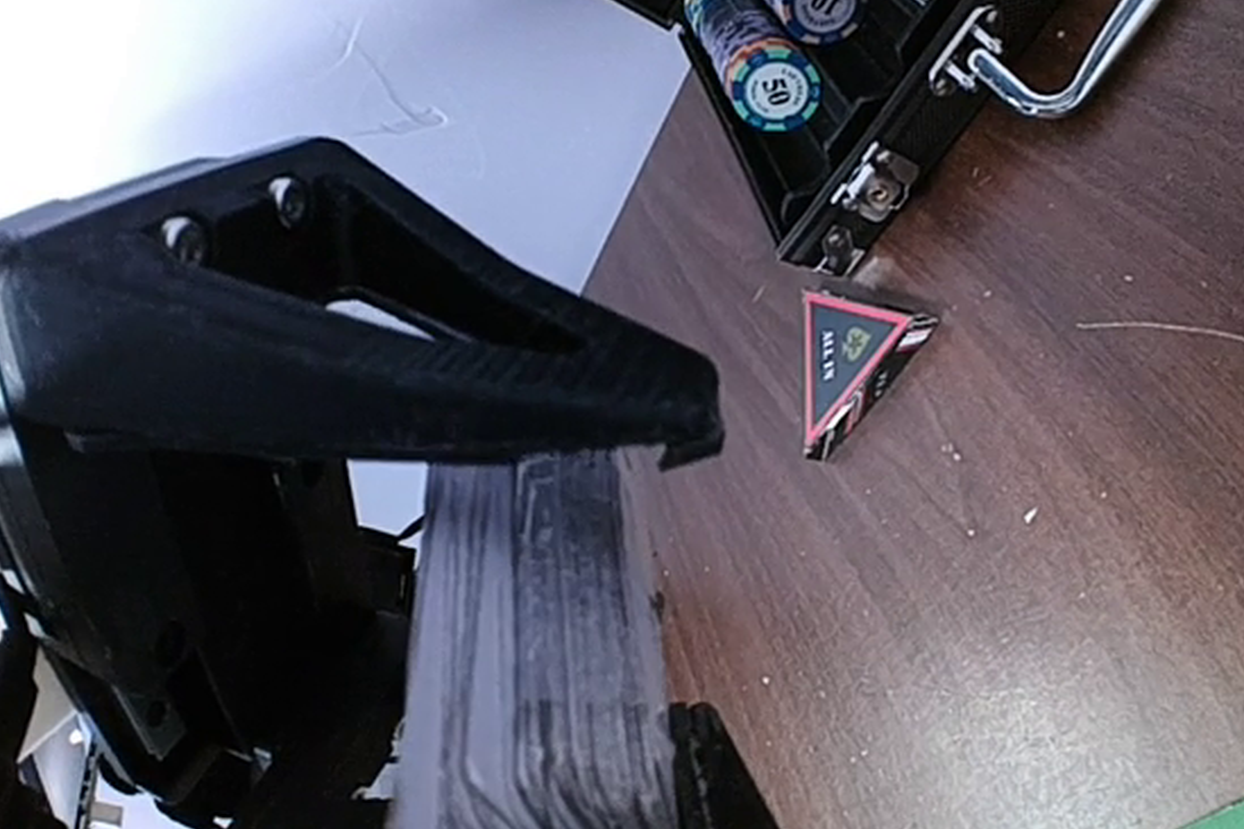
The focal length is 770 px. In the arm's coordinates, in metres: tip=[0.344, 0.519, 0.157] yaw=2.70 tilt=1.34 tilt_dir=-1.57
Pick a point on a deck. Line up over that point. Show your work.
Deck: at (531, 694)
Spot straight below the gripper: (1117, 710)
Error right in the image ≈ 0.024 m (measured parallel to the ground, though from here the point appears left of the landing spot)
Error up in the image ≈ 0.000 m
Image right, in the arm's axes = (cos(yaw), sin(yaw)) = (cos(2.70), sin(2.70)) = (-0.904, 0.427)
Image up, in the arm's axes = (-sin(yaw), cos(yaw)) = (-0.427, -0.904)
Move = error right × image right + error up × image up = 0.024 × (-0.904, 0.427) + 0.000 × (-0.427, -0.904) = (-0.022, 0.010) m
New position = tip + move = (0.344, 0.519) + (-0.022, 0.010) = (0.322, 0.529) m
Distance to move = √((-0.022)² + 0.010²) = 0.024 m
Already lined up (within 0.02 m)? 0.024 ≥ 0.02, so no
